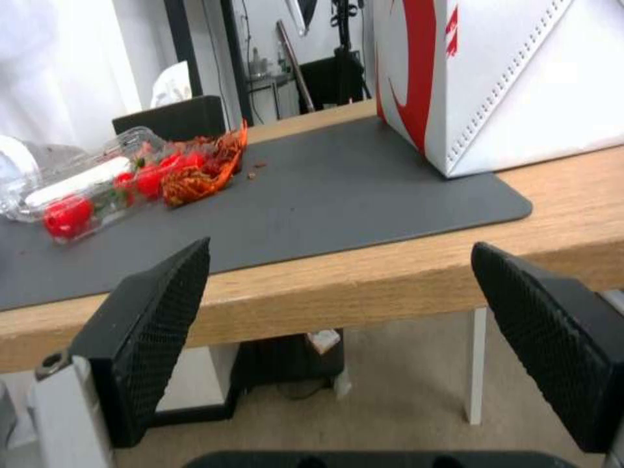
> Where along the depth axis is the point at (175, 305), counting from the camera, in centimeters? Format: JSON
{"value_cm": 9.1}
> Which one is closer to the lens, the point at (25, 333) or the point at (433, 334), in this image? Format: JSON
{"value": "point at (25, 333)"}
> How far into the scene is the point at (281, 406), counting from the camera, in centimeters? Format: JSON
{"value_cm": 112.1}
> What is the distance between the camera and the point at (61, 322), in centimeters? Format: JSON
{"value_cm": 19.1}
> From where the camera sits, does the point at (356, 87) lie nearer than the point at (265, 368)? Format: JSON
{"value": false}
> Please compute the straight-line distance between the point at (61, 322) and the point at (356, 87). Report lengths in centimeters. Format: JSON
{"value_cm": 214.9}
